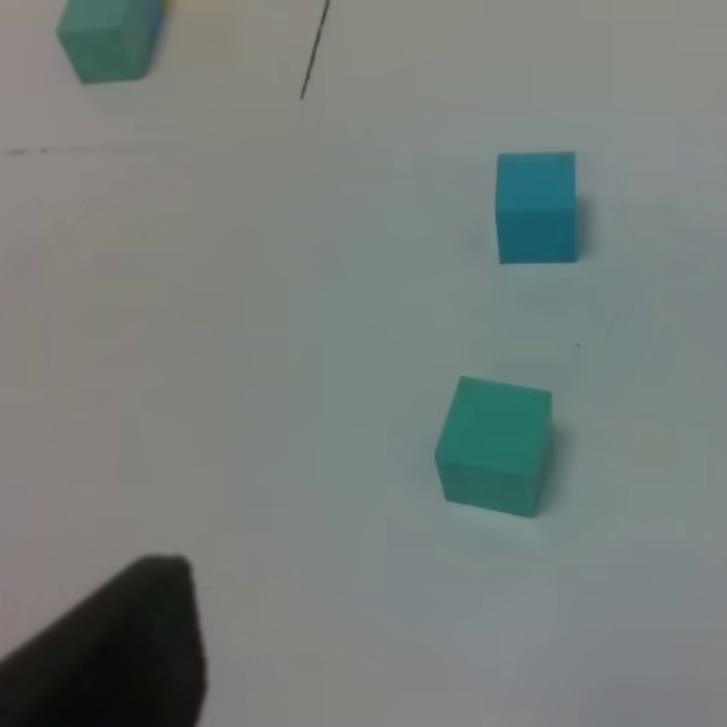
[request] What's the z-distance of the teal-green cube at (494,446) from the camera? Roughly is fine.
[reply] The depth of the teal-green cube at (494,446) is 14 in.
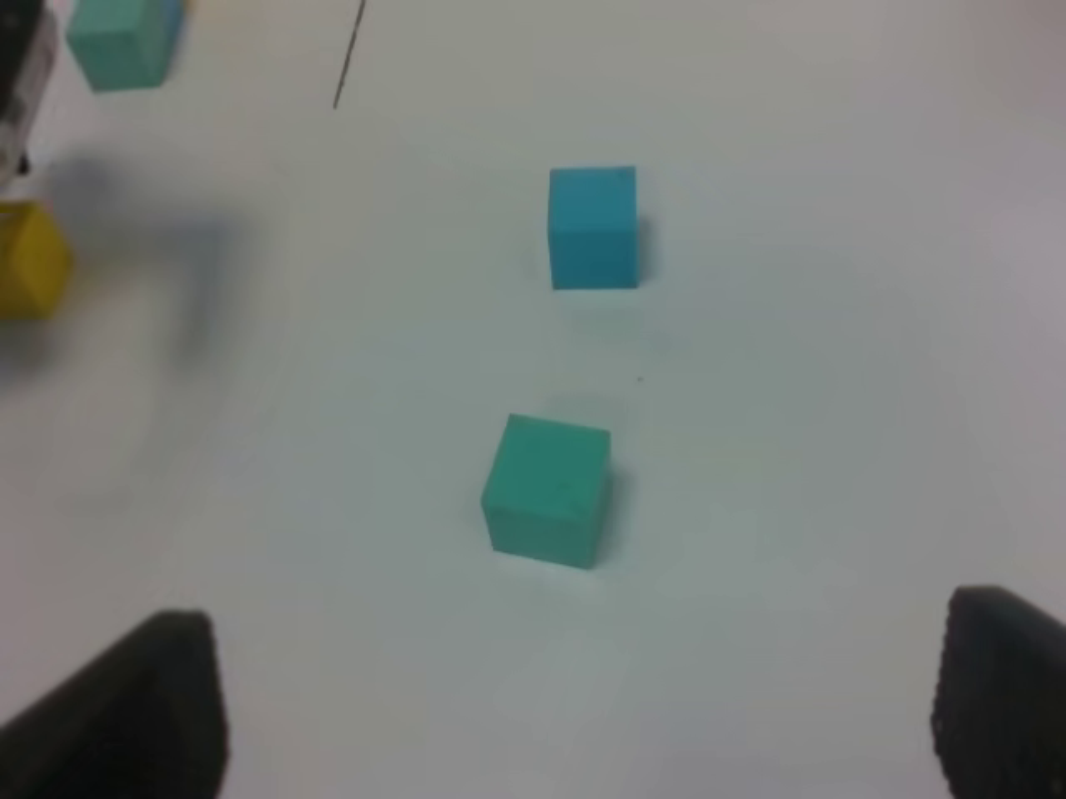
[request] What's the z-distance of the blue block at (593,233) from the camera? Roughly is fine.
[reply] The depth of the blue block at (593,233) is 18 in.
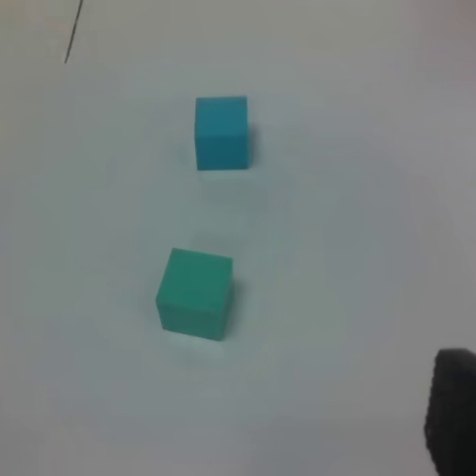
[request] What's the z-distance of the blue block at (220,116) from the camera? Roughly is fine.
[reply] The depth of the blue block at (220,116) is 18 in.
